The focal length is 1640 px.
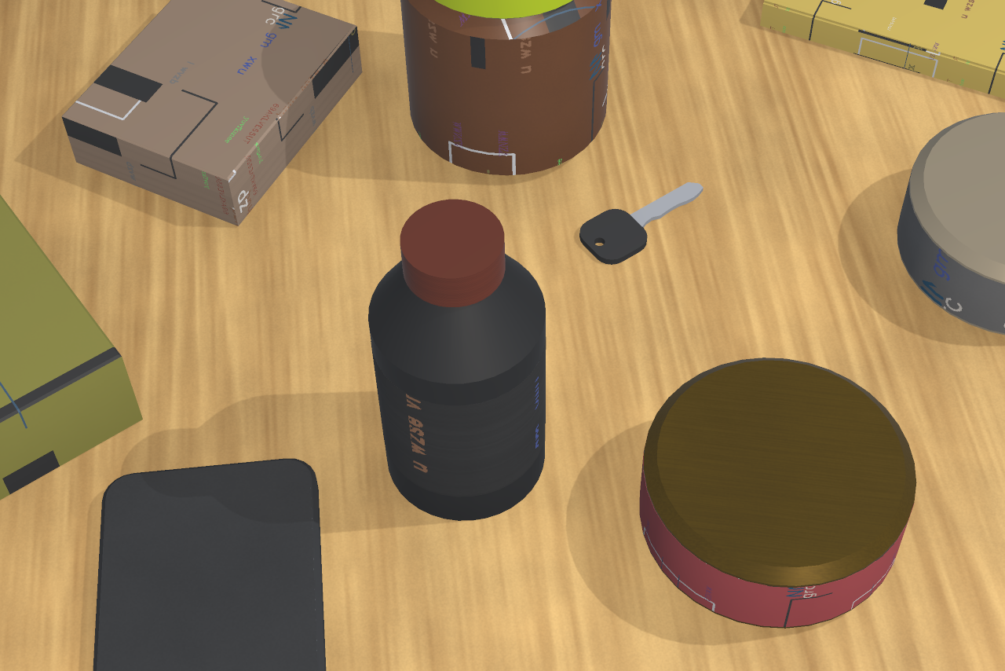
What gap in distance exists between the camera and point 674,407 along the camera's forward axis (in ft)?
1.72

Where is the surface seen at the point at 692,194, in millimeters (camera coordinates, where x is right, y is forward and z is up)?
(72, 623, 54)

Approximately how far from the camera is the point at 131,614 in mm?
512

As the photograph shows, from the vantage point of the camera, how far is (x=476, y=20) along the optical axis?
572 millimetres

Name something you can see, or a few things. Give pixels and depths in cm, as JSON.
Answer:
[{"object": "can", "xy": [775, 492], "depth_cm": 50.4}, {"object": "key", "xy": [629, 228], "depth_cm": 61.3}]

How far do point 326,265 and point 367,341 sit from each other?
1.57 inches

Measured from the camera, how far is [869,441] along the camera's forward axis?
1.688ft

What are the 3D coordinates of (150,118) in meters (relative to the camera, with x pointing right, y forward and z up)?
(-0.133, 0.619, 0.082)

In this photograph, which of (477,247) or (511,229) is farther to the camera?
(511,229)

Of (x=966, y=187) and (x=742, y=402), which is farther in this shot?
(x=966, y=187)

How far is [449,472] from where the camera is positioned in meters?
0.52

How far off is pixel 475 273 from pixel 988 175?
221 mm

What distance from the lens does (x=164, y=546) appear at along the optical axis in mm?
527

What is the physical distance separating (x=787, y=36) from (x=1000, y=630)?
0.905 feet

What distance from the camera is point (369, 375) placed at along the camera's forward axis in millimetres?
577

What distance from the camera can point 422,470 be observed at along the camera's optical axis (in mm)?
522

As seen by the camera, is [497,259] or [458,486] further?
[458,486]

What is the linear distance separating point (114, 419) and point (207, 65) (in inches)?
6.15
